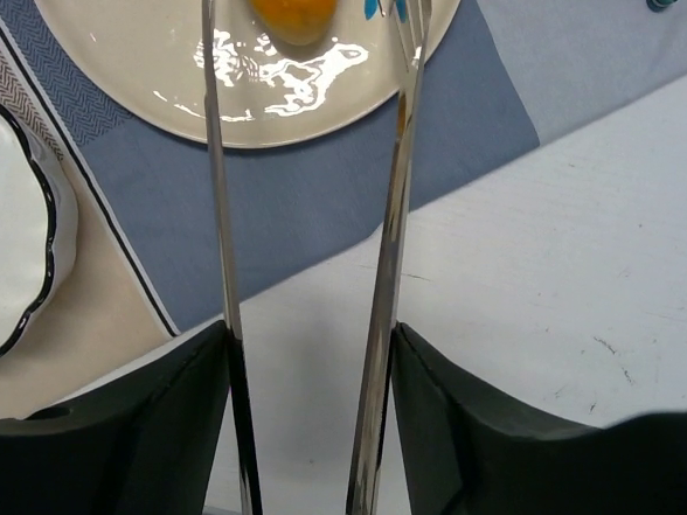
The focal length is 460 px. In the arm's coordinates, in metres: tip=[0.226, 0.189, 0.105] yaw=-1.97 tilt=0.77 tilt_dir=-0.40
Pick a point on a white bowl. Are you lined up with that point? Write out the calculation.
White bowl: at (18, 216)
Where the gripper would land if lowered straight down: (318, 292)
Error right in the image ≈ -0.150 m
Error up in the image ≈ 0.039 m
Image right, in the arm's axes = (cos(yaw), sin(yaw)) = (cos(-1.97), sin(-1.97)) = (-0.389, -0.921)
Image up, in the arm's axes = (-sin(yaw), cos(yaw)) = (0.921, -0.389)
Move = error right × image right + error up × image up = -0.150 × (-0.389, -0.921) + 0.039 × (0.921, -0.389) = (0.094, 0.123) m
New position = tip + move = (0.226, 0.189) + (0.094, 0.123) = (0.320, 0.312) m
Length of the move = √(0.094² + 0.123²) = 0.155 m
Lined up (within 0.02 m)? 0.155 ≥ 0.02, so no
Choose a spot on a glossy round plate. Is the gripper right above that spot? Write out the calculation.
Glossy round plate: at (137, 44)
Where the gripper would land if lowered straight down: (318, 292)
Error right in the image ≈ -0.086 m
Error up in the image ≈ 0.120 m
Image right, in the arm's axes = (cos(yaw), sin(yaw)) = (cos(-1.97), sin(-1.97)) = (-0.389, -0.921)
Image up, in the arm's axes = (-sin(yaw), cos(yaw)) = (0.921, -0.389)
Move = error right × image right + error up × image up = -0.086 × (-0.389, -0.921) + 0.120 × (0.921, -0.389) = (0.144, 0.033) m
New position = tip + move = (0.226, 0.189) + (0.144, 0.033) = (0.370, 0.222) m
Length of the move = √(0.144² + 0.033²) = 0.148 m
Lined up (within 0.02 m)? 0.148 ≥ 0.02, so no
